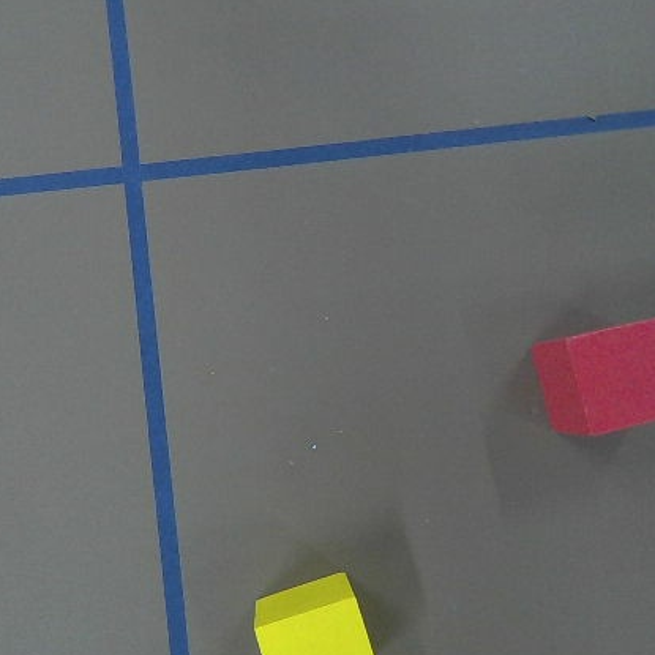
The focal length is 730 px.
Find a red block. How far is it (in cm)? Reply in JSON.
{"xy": [608, 381], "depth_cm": 36.0}
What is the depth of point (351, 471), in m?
0.404
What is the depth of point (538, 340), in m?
0.412
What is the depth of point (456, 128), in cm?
42.4
